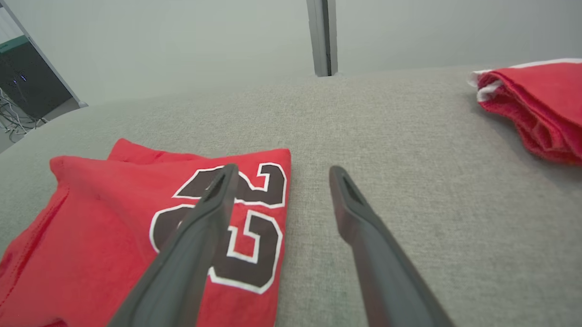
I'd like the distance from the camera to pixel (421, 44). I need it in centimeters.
About 55 centimeters.
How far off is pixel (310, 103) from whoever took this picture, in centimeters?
About 29 centimeters.
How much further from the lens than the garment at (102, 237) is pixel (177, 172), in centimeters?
About 3 centimeters.
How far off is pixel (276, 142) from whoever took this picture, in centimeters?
About 24 centimeters.
